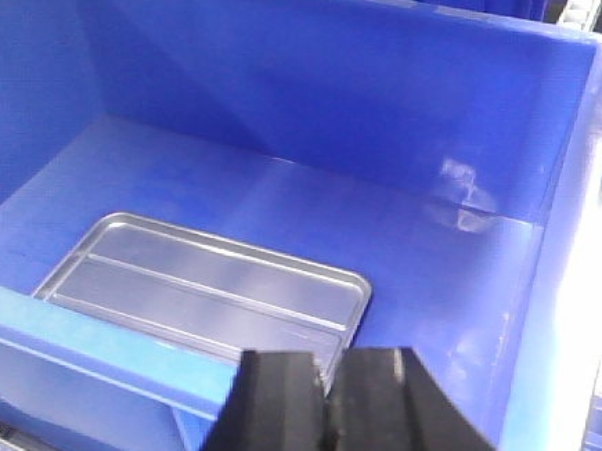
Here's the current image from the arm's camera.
I'm trying to figure out if the point at (x=473, y=31) or the point at (x=332, y=152) is closer to the camera. Which?
Answer: point at (x=473, y=31)
What distance is the silver tray at pixel (x=202, y=293) from the camera at, in inches?
Answer: 20
distance from camera to the point at (x=39, y=314), in inches?
Answer: 12
For this image, determine the depth of the point at (x=455, y=325). In inches, please.
Answer: 19
please estimate depth for the blue box at pixel (x=334, y=93)
In inches, please.
Answer: 22
Is the distance from the camera to the point at (x=482, y=426) smaller than the distance from the camera to the point at (x=226, y=233)?
Answer: yes
Given 10 in, is the point at (x=512, y=38) nearer the camera than that?
Answer: no
Say how far the blue box at pixel (x=334, y=93) is from the silver tray at pixel (x=202, y=293). In inches, please.
Answer: 8
